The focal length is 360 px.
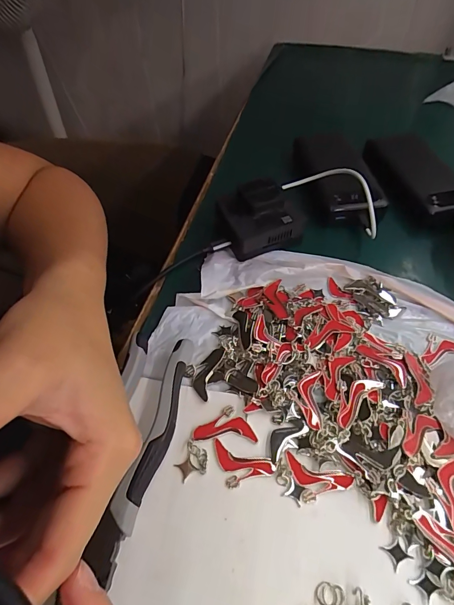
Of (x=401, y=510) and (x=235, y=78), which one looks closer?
(x=401, y=510)

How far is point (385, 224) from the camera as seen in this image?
1.288 ft

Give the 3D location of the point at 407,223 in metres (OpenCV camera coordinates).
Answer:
(0.197, -0.087, 0.389)

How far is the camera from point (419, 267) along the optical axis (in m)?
0.376

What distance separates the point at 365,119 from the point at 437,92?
0.450m

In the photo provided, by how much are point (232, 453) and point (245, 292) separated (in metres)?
0.150

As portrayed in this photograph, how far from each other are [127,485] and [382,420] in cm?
18.4

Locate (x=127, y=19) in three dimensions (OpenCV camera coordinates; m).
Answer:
(-0.263, -0.753, 0.946)

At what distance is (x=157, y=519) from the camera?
23.2 cm

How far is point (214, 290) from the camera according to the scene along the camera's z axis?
32.7 cm

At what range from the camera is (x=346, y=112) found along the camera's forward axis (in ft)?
3.163

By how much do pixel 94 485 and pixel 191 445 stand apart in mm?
137

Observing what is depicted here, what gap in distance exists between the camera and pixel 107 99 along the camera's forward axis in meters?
1.134

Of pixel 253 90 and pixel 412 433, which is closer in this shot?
pixel 412 433

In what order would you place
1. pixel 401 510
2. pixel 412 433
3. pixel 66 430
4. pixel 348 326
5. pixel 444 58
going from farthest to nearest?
pixel 444 58
pixel 348 326
pixel 412 433
pixel 401 510
pixel 66 430

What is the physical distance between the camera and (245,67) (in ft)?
2.881

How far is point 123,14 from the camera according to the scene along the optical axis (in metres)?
0.943

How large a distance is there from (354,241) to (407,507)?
0.253m

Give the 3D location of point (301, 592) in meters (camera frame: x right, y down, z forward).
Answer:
(0.044, 0.171, 0.210)

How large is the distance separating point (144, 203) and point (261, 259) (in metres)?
0.633

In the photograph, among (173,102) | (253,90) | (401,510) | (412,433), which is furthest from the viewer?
(173,102)

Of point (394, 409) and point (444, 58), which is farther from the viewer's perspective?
point (444, 58)

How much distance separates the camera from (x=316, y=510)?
0.235 metres
